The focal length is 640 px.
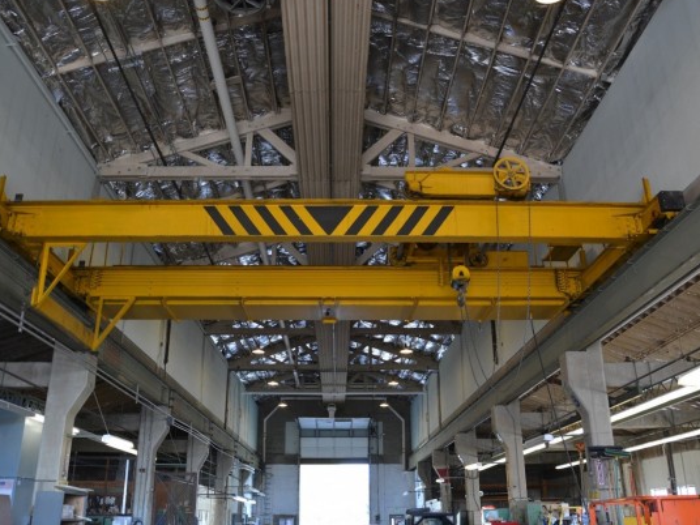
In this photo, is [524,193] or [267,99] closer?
[524,193]

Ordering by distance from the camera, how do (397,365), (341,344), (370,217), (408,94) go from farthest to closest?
(397,365) > (341,344) > (408,94) > (370,217)

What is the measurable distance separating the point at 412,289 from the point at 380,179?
308 cm

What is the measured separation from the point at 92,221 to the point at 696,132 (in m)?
7.66

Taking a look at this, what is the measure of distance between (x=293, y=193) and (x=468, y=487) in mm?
12033

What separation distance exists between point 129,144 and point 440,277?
22.4ft

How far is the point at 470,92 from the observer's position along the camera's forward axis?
459 inches

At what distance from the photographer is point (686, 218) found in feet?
24.6

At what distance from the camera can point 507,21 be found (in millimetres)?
10026

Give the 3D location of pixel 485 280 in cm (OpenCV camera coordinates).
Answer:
(214, 28, 1005)

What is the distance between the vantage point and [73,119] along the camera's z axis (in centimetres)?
1138

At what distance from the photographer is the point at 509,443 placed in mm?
16210

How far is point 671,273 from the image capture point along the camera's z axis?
7.87 metres

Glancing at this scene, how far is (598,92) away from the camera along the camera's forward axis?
10.7 m

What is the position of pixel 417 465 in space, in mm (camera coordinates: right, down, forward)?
(3512, 10592, 33150)

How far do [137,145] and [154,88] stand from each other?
151 centimetres

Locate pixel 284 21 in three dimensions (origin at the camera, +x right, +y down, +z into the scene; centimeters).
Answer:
(-86, -315, 832)

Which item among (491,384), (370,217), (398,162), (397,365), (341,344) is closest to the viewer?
(370,217)

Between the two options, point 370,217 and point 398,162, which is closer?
point 370,217

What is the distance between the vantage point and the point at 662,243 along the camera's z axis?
8045 mm

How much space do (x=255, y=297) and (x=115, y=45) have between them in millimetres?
4752

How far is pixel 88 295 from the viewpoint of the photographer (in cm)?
1036

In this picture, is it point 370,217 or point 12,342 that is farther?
point 12,342
